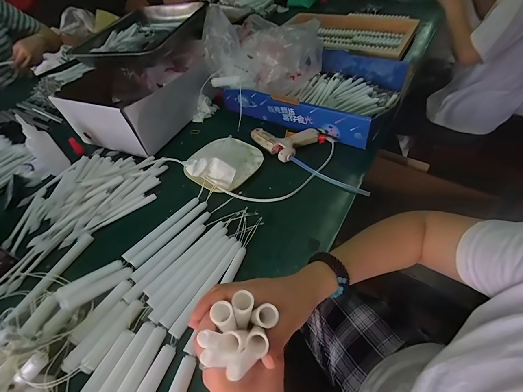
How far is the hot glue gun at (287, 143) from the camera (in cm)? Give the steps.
Edges: (253, 140), (334, 140)
True size ≈ 17.7 cm
Apparent size = 334 - 253 = 81 px
Focal length ≈ 260 px
Depth = focal length · true size / apparent size = 260 · 17.7 / 81 = 56.8 cm
